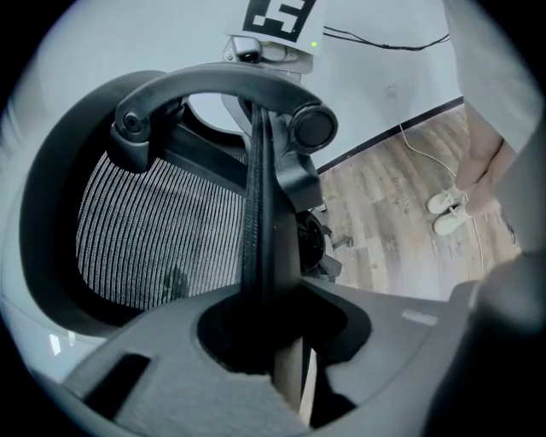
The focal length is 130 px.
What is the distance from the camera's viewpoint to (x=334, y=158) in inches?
42.45

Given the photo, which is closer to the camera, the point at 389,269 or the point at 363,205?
the point at 389,269

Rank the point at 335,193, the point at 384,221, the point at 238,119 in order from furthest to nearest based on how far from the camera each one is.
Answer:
the point at 335,193
the point at 384,221
the point at 238,119

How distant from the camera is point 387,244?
700mm

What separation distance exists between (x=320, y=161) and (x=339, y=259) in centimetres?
88.8

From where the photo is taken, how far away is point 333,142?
36.62 inches

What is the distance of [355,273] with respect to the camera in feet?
2.67

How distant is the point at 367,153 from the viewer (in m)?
0.91

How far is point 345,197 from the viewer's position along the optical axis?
3.295 ft

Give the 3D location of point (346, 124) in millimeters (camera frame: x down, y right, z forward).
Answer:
(-696, 534, 760)

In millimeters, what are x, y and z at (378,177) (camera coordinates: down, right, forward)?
(-318, 807, 824)

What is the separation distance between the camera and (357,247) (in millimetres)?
853

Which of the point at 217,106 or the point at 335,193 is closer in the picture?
the point at 217,106

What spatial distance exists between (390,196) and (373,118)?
0.59 meters

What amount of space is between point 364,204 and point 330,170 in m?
0.49

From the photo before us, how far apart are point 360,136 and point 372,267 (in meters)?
1.01

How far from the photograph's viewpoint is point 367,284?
0.73 m
